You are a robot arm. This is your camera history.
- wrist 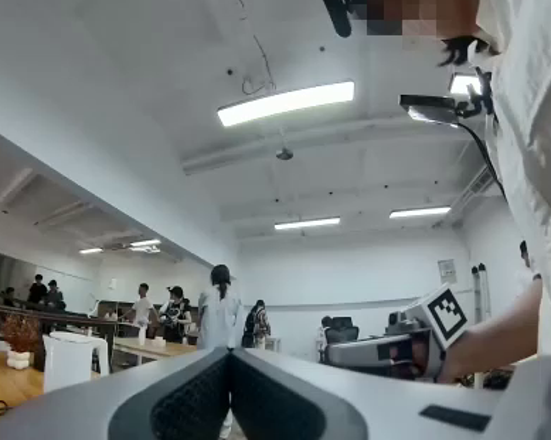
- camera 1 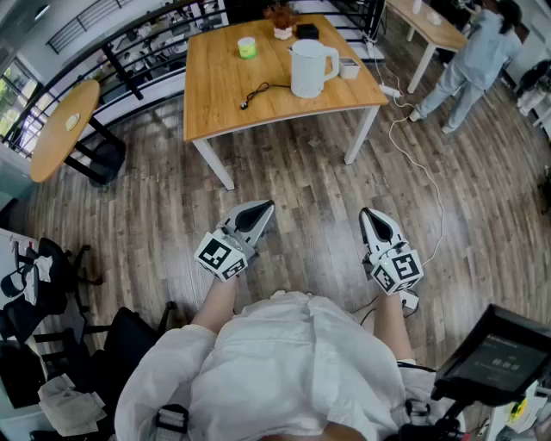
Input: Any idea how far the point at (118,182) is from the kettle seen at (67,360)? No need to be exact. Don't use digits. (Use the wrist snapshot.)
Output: two hundred fourteen centimetres
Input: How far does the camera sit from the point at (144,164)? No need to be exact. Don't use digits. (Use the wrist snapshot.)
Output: two hundred forty-one centimetres
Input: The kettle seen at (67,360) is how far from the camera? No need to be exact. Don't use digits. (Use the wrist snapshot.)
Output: thirty-three centimetres
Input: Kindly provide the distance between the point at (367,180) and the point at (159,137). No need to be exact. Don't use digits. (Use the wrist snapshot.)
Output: three hundred fifty-nine centimetres
